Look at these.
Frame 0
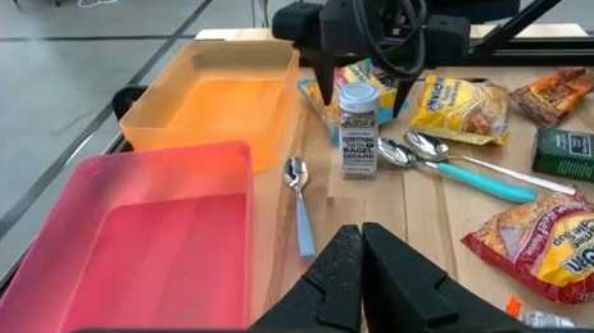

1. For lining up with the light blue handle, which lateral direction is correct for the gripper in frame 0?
Right.
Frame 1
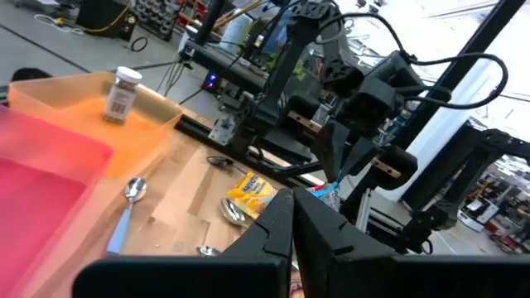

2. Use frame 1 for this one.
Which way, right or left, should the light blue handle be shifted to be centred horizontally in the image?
Right.
